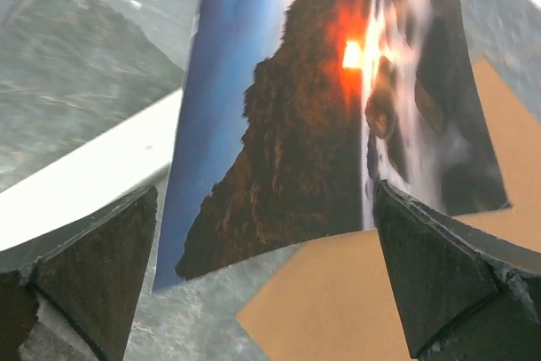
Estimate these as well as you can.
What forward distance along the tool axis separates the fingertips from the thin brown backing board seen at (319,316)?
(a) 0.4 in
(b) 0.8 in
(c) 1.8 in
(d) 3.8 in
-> a
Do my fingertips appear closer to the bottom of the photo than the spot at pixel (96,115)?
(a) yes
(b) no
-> a
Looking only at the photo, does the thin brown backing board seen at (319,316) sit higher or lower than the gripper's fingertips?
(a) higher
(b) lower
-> b
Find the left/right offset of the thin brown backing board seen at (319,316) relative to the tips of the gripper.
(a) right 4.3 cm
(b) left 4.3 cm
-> a
